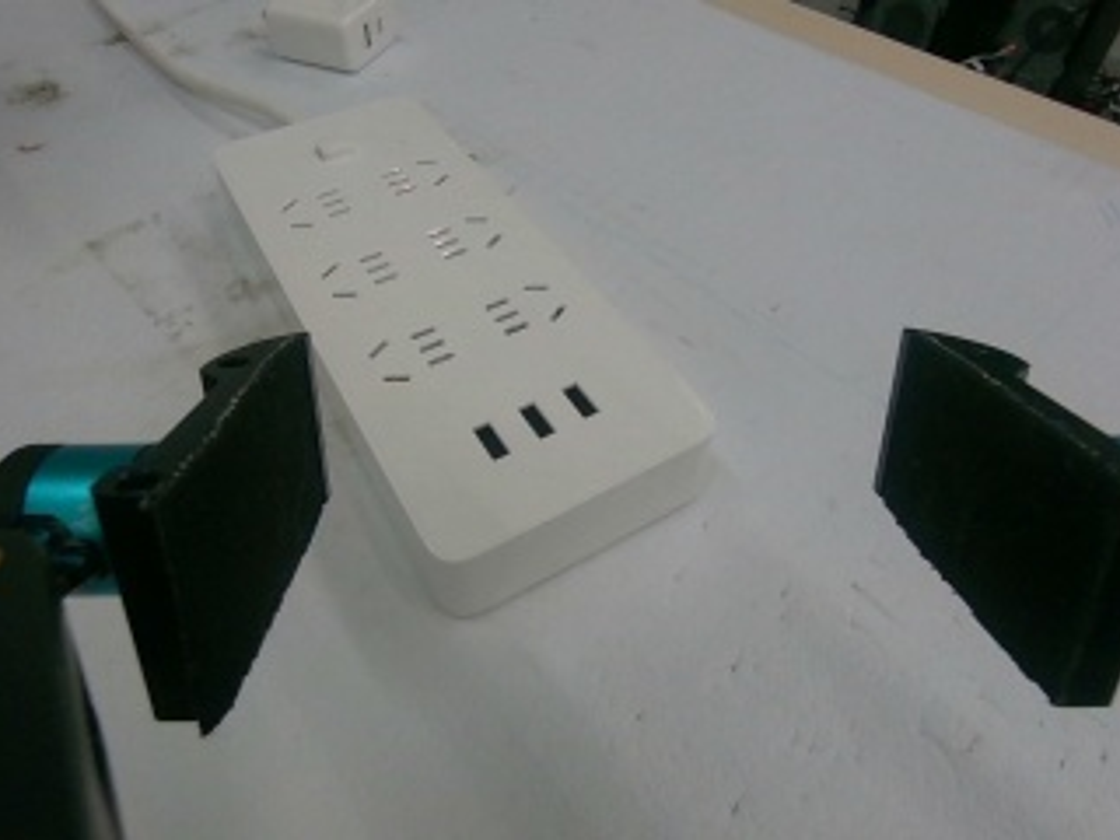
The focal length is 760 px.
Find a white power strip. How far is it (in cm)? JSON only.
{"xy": [533, 428], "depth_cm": 20.4}
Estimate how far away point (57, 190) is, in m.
0.33
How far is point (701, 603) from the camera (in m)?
0.20
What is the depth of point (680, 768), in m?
0.18
